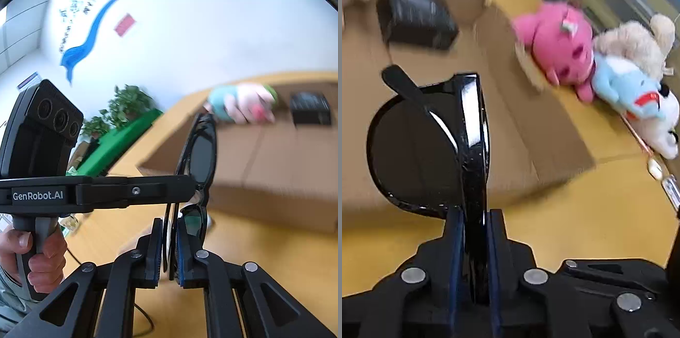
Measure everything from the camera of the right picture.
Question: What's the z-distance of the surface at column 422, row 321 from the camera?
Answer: 2.5 in

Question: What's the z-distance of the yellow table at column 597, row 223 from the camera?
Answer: 16.3 in

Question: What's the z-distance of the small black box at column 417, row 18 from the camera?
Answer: 12.8 in

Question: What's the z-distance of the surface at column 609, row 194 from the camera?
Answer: 18.6 in

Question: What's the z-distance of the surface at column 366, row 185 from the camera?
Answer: 9.5 in

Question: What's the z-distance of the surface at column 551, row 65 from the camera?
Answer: 20.6 in

